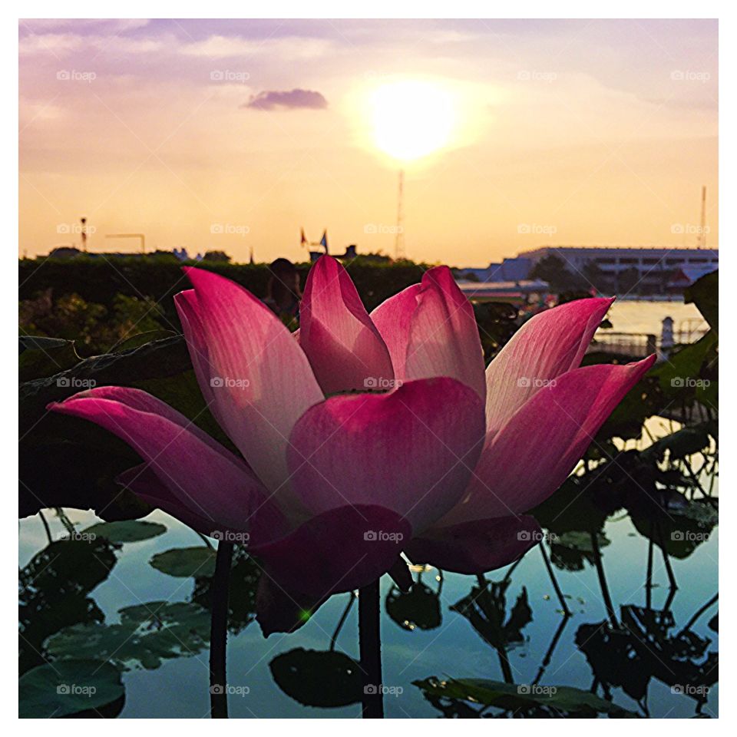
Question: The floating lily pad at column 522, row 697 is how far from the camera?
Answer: approx. 90.1 centimeters

